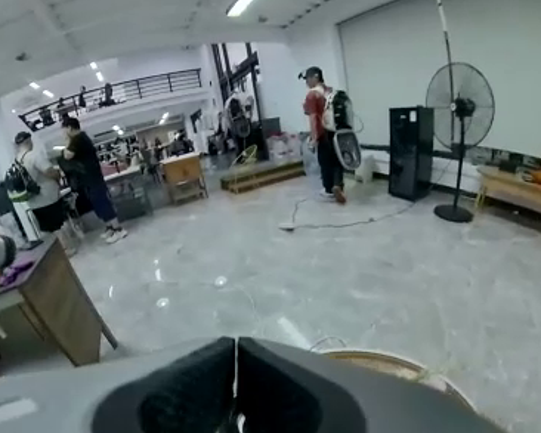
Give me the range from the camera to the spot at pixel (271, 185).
392.0 cm.
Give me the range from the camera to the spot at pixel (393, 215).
228.5 cm.
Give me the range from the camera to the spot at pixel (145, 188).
349.4 cm.
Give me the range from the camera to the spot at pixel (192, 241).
226.6 cm.
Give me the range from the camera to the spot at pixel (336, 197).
279.4 cm.
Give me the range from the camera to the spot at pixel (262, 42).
388.2 cm.
